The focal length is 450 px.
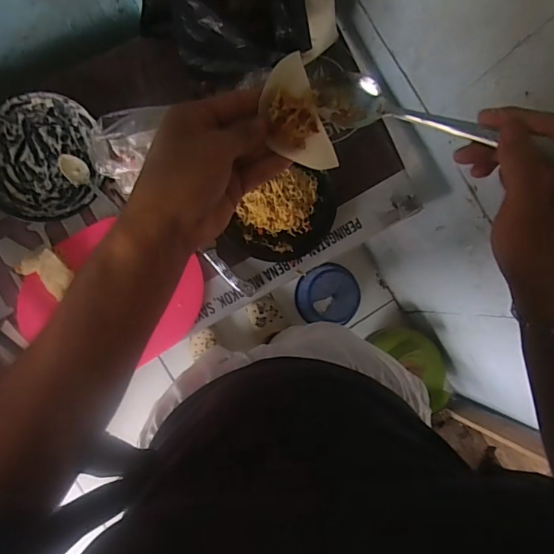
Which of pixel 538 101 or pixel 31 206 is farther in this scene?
pixel 31 206

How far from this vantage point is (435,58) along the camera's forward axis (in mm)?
687

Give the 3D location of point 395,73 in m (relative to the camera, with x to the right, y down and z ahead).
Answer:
(0.211, -0.361, 0.791)

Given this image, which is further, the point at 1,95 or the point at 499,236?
the point at 1,95

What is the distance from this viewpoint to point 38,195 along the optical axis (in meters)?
0.714

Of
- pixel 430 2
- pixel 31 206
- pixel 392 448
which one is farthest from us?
pixel 31 206

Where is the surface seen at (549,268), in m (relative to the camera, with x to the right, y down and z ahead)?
(0.169, -0.005, 0.277)

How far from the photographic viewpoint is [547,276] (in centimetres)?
27.9

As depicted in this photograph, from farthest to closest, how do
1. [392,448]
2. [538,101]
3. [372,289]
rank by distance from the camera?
[372,289], [538,101], [392,448]

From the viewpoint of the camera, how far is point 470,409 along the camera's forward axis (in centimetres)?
130.7

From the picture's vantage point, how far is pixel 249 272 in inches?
30.18

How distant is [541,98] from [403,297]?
0.887 meters

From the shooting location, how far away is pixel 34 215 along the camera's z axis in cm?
70.7

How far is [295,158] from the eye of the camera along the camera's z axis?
1.077 ft

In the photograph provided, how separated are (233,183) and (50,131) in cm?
54.1

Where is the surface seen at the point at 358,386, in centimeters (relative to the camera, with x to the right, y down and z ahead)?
(8.9, 12.1, 49.0)

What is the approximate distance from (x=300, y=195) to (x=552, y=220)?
492 millimetres

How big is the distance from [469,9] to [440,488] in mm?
584

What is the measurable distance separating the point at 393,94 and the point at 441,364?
80.3 cm

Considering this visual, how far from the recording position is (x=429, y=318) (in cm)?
130.6

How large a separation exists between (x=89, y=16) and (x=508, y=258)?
30.37 inches

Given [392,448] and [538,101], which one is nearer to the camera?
[392,448]

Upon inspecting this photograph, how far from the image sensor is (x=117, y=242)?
0.907 feet
